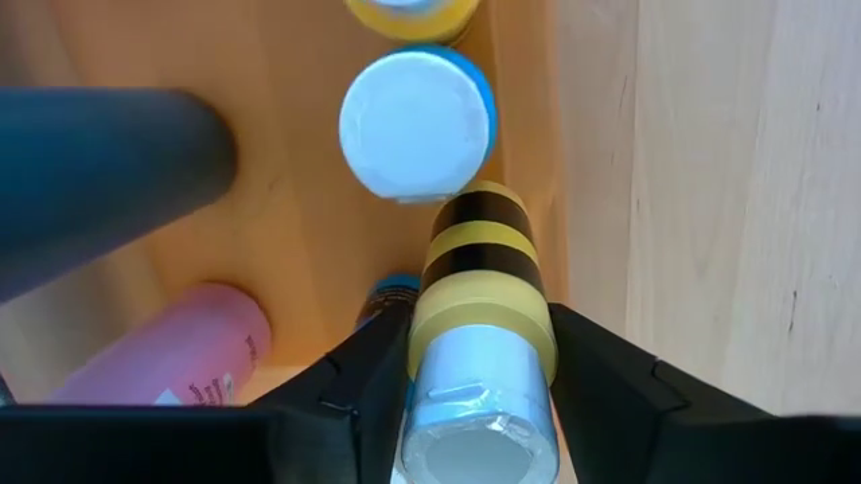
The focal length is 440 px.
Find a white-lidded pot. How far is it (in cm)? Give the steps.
Position in the image: (413, 124)
Opposite edges: (417, 45), (417, 200)
Size in the image = 200 - 45 = 155 px
Actual size ≈ 2.7 cm
Depth = focal length × actual size / size in the image = 440 × 2.7 / 155 = 7.7 cm
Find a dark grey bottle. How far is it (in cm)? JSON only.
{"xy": [93, 175], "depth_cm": 11.6}
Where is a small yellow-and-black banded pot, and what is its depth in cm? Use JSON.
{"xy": [480, 291], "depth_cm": 8.7}
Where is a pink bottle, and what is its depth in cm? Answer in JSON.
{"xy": [175, 362], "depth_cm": 15.6}
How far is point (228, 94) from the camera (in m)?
0.173
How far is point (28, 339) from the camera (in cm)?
21.7
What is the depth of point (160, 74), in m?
0.171
